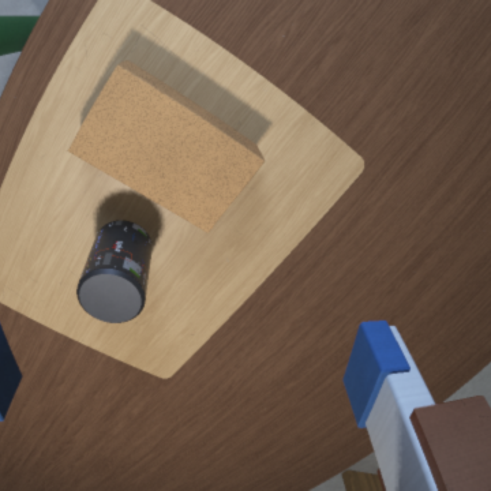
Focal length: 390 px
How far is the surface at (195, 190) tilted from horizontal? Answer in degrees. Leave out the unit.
0
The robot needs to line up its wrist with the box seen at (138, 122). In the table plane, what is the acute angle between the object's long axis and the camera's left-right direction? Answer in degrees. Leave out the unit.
38
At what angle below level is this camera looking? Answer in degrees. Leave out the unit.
57
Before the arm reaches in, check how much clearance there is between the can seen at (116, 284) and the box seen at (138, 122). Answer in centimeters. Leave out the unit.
6.1
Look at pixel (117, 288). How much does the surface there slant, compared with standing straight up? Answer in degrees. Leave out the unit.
90
